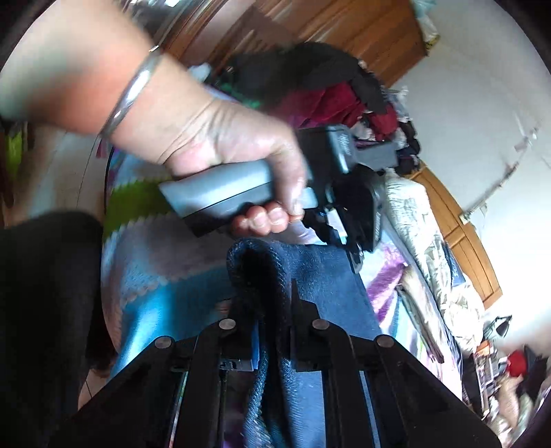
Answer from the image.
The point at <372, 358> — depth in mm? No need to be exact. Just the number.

62

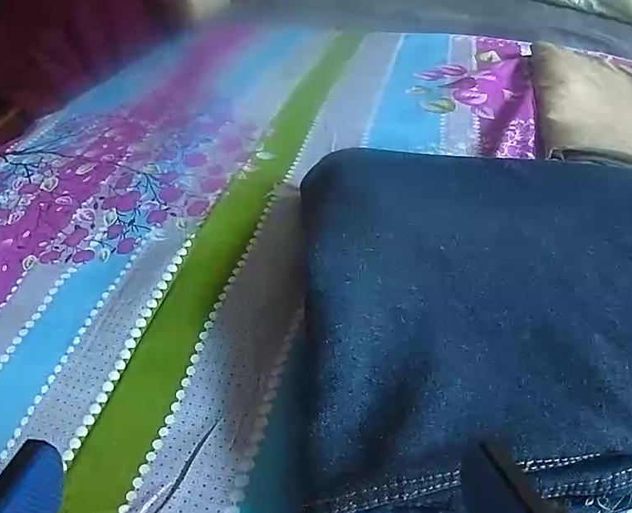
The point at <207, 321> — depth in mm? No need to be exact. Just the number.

339

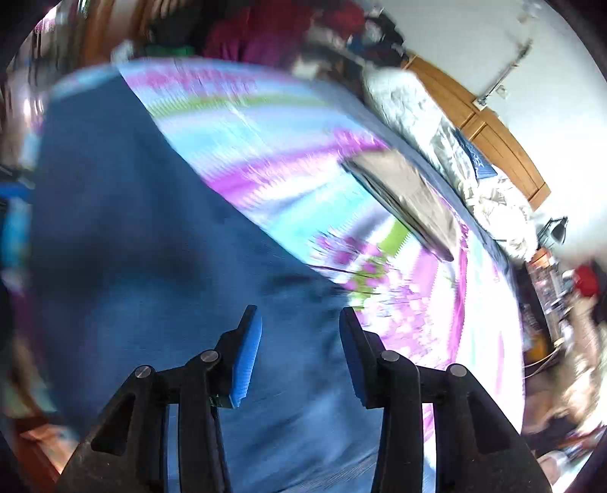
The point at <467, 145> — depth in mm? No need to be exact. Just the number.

894

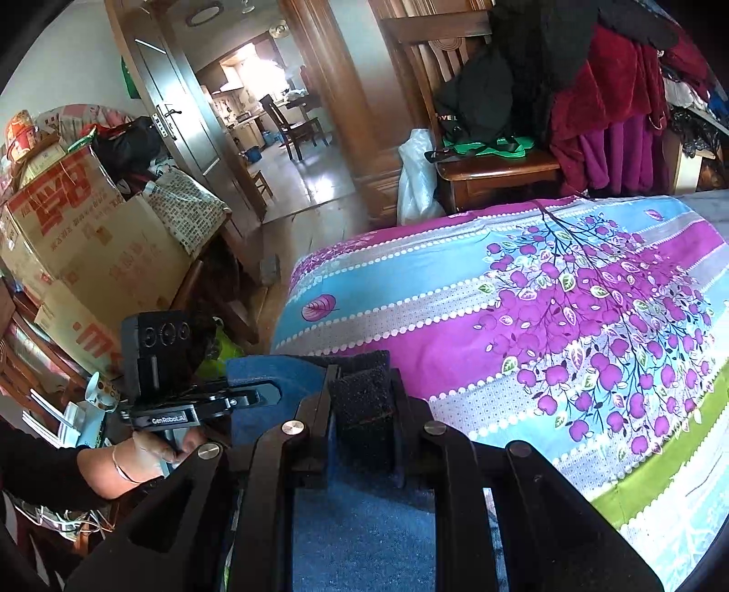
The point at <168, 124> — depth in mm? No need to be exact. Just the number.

868

